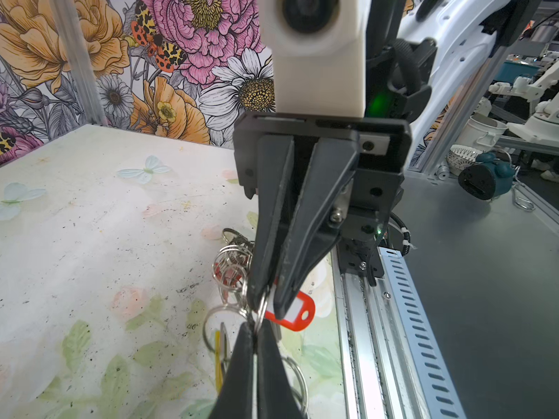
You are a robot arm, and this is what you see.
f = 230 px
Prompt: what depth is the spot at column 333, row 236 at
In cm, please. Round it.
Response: It's roughly 14 cm from the lens.

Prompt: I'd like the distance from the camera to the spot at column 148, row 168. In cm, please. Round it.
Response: 53 cm, roughly.

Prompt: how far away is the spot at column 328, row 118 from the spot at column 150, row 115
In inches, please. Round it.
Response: 30 in or so.

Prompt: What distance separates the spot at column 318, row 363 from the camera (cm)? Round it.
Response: Approximately 30 cm.

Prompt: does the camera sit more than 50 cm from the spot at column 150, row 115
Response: yes

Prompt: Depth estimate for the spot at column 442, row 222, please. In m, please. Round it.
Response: 0.55 m, roughly.

